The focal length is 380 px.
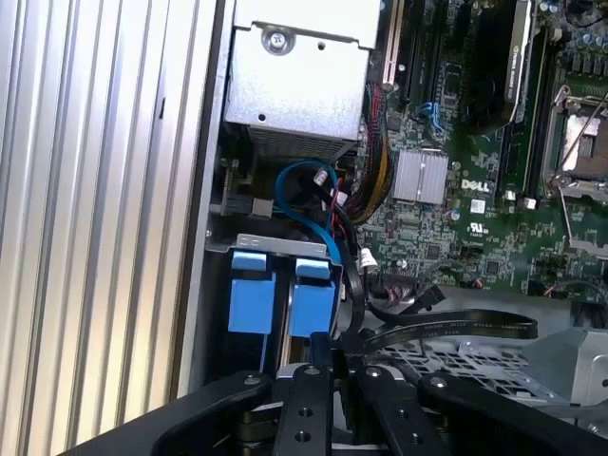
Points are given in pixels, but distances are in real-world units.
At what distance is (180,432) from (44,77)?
345 mm

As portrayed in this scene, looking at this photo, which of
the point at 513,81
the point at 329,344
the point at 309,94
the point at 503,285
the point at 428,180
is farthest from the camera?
the point at 503,285

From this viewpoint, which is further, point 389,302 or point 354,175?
point 389,302

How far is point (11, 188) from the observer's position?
1.031ft

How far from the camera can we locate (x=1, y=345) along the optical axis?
0.320 m

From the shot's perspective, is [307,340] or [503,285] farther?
[503,285]

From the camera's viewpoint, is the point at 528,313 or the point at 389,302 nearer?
the point at 389,302

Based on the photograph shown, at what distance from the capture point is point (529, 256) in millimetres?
343

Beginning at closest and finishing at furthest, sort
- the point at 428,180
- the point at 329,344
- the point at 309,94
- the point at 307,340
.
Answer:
the point at 329,344, the point at 309,94, the point at 307,340, the point at 428,180

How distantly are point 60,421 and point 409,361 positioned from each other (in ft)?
1.020

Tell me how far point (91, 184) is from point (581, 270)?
451mm

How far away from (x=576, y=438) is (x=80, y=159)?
1.190 feet

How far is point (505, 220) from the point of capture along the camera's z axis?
0.338 meters

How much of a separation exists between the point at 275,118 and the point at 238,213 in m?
0.054

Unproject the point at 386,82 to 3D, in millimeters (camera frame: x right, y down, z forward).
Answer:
(67, -123, 306)

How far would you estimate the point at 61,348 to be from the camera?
326 mm

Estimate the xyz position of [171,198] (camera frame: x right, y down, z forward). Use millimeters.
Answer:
(-118, -30, 332)

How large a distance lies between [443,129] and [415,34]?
8.3 centimetres

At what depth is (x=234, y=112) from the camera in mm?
169

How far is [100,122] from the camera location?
0.320 m

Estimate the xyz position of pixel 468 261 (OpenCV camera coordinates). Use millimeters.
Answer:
(148, 27, 337)

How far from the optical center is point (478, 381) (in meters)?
0.282

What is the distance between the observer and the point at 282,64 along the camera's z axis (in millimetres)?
171
